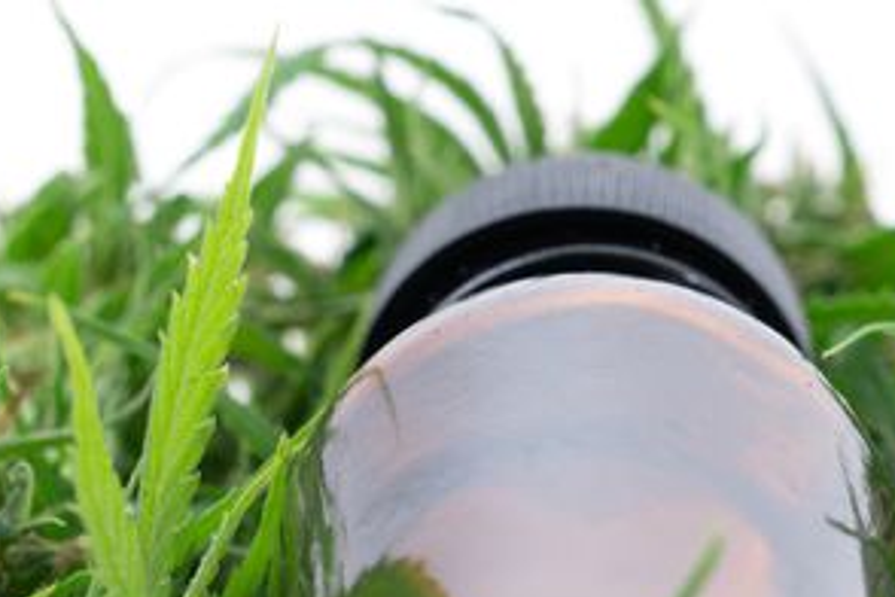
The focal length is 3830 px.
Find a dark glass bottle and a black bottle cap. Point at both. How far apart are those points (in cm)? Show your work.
Dark glass bottle: at (598, 516), depth: about 35.8 cm
Black bottle cap: at (586, 242), depth: about 44.0 cm
Gap in the image plane: about 3.2 cm
Depth gap = 44.0 - 35.8 = 8.2 cm
Straight-line distance = sqrt(gap in the image plane^2 + depth gap^2) = sqrt(3.2^2 + 8.2^2) = 8.8 cm
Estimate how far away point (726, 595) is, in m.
0.352
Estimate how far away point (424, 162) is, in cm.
53.7
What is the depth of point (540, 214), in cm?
44.3
